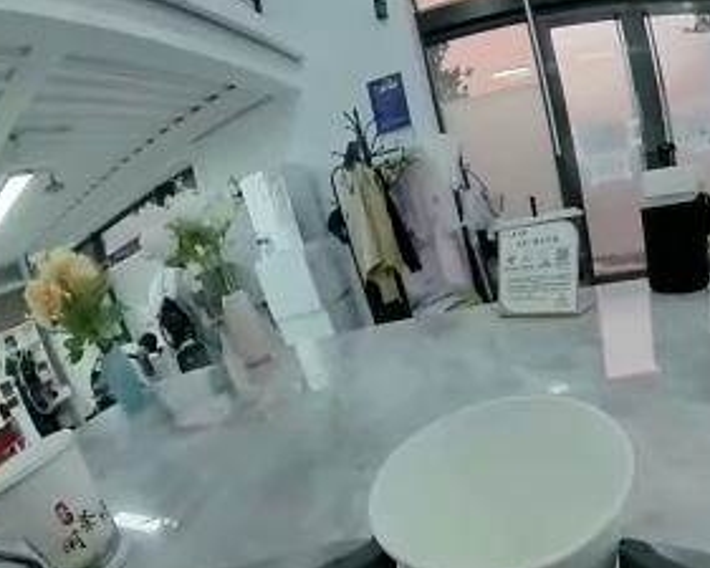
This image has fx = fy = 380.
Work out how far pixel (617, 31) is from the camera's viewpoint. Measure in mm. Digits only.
2429
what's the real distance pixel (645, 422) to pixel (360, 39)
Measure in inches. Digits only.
143.5
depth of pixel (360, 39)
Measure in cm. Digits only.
312.3
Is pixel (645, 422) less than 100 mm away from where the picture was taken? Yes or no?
No.
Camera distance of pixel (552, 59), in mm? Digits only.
2708
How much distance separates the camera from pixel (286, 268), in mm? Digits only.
3169
